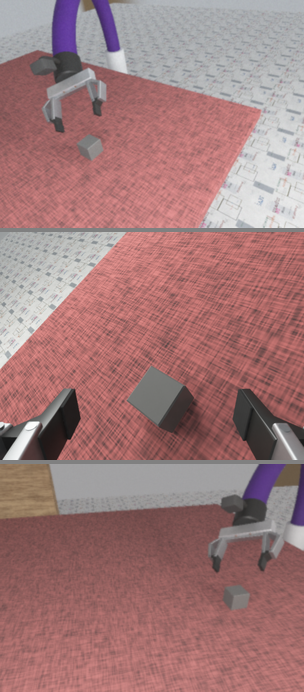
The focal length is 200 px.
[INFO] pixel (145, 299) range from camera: 29.2 cm
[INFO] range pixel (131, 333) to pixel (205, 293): 11.0 cm
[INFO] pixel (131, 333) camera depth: 26.9 cm
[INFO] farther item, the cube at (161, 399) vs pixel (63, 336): Pixel (63, 336)
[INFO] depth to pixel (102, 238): 201.6 cm
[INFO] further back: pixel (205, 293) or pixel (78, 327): Pixel (78, 327)
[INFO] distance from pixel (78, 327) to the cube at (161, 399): 21.3 cm
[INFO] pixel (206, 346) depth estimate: 21.8 cm
